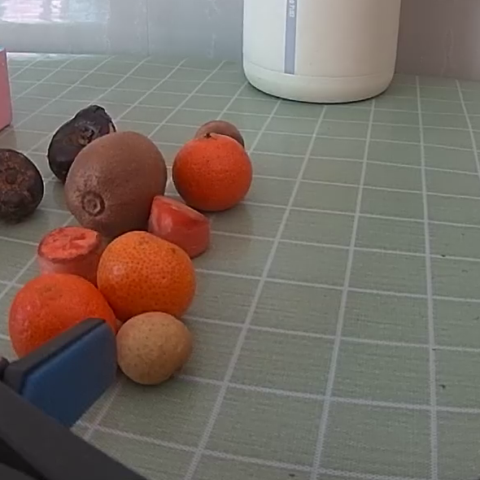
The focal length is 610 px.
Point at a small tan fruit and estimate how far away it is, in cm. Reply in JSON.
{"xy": [154, 346], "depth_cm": 19.2}
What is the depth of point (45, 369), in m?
0.10
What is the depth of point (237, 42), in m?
0.59
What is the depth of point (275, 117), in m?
0.44
